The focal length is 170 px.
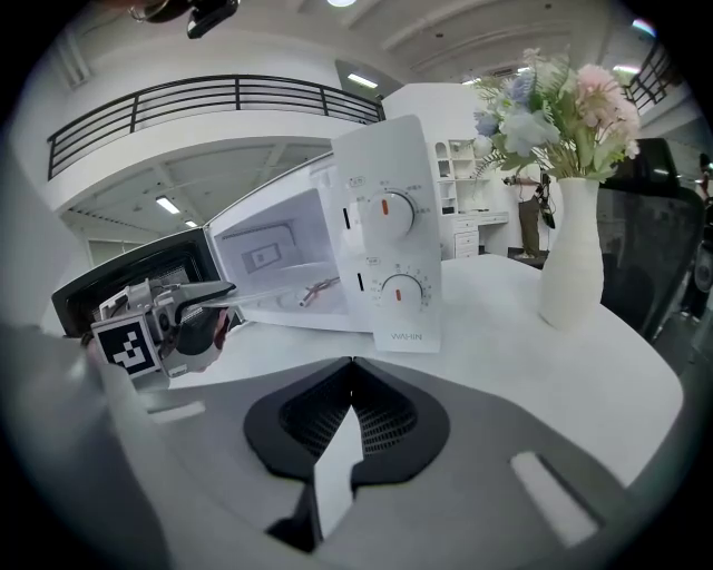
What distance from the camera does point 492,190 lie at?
2095mm

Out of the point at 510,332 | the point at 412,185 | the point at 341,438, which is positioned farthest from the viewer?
the point at 510,332

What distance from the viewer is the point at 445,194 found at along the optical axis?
7.488ft

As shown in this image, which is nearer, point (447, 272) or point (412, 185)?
point (412, 185)

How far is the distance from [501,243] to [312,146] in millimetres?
3487

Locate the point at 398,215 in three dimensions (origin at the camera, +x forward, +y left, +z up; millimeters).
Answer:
(123, -31, 51)

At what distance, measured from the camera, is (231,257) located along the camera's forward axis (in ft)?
1.053

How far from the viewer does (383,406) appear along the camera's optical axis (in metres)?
0.075

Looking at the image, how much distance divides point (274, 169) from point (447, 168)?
10.136 feet

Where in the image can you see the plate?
(247,296)

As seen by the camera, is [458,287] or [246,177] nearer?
[458,287]

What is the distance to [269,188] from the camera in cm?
18.9

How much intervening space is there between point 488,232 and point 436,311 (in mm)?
3151

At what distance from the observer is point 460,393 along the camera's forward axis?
63mm

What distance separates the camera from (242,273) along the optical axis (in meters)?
0.351

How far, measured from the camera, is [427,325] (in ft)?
0.550

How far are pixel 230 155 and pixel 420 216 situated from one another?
10.110 feet

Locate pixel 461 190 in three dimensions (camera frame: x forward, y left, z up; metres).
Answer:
(2.242, -1.634, 1.437)
